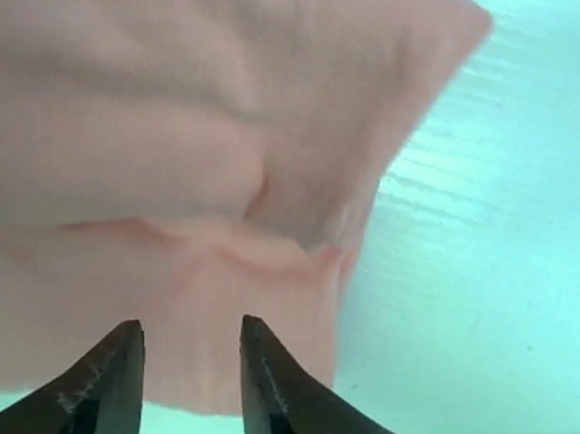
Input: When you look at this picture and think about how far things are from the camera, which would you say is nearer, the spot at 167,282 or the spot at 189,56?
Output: The spot at 189,56.
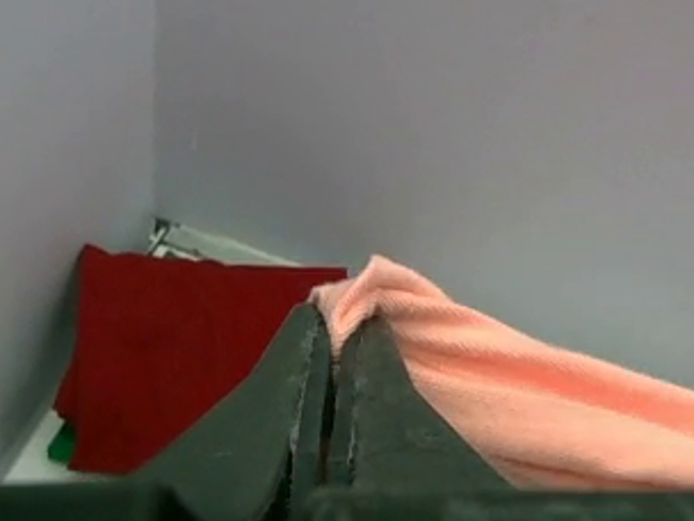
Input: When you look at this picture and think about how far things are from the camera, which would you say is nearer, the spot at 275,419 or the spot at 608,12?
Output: The spot at 275,419.
